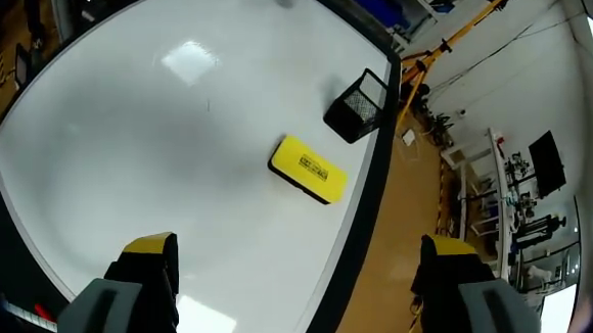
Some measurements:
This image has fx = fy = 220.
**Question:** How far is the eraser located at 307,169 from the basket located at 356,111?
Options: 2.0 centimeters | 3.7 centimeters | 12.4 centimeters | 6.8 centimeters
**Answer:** 12.4 centimeters

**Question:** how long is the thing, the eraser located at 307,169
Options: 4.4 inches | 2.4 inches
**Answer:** 4.4 inches

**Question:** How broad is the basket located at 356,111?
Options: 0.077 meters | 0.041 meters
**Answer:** 0.077 meters

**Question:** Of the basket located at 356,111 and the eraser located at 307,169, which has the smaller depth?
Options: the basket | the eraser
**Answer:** the eraser

